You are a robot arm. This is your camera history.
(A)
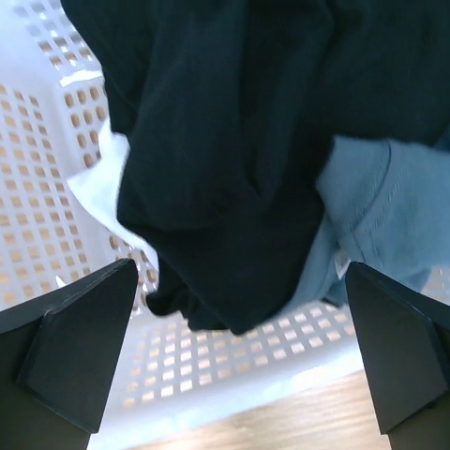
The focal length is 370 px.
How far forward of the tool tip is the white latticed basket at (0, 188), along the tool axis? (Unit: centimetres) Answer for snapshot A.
6.1
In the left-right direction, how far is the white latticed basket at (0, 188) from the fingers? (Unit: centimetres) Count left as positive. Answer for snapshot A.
13.2
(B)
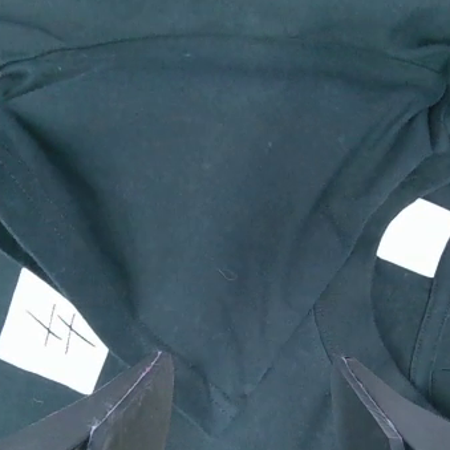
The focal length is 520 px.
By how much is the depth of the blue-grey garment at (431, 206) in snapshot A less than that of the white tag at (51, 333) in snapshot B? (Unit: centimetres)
7.5
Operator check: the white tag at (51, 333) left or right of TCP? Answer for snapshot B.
left
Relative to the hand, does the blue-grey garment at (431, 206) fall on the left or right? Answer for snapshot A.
right
